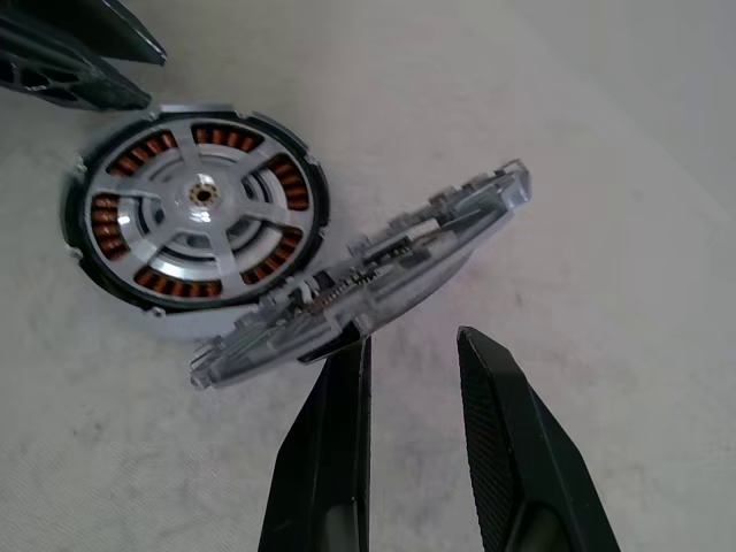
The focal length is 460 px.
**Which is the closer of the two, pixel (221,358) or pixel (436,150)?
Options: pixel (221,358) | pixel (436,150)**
pixel (221,358)

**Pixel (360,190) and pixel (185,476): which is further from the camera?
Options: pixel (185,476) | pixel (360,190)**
pixel (360,190)

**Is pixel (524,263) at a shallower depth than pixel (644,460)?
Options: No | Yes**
No

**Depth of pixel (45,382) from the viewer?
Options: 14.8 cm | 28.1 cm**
14.8 cm

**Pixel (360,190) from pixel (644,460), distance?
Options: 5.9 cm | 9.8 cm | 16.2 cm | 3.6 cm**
16.2 cm

